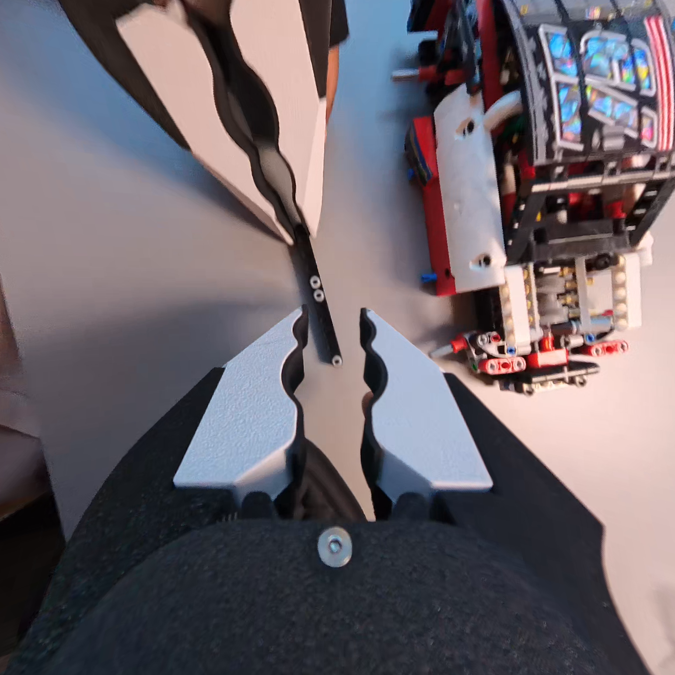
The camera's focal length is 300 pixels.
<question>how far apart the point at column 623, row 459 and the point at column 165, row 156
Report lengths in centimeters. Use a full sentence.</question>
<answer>The actual distance between the point at column 623, row 459 and the point at column 165, row 156 is close to 35.0 centimetres.</answer>
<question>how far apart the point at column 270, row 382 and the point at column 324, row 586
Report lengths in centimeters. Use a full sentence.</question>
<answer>The actual distance between the point at column 270, row 382 and the point at column 324, row 586 is close to 5.3 centimetres.</answer>
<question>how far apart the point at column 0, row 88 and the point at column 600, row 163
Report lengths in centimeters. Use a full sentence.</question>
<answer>The actual distance between the point at column 0, row 88 and the point at column 600, row 163 is close to 30.0 centimetres.</answer>
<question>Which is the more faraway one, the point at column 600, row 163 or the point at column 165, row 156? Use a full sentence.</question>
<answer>Between the point at column 600, row 163 and the point at column 165, row 156, the greater distance from the camera belongs to the point at column 165, row 156.</answer>
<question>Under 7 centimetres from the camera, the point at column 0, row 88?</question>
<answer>no</answer>
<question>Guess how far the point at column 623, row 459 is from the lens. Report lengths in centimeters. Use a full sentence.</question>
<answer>From where the picture was taken, the point at column 623, row 459 is about 20.4 centimetres away.</answer>
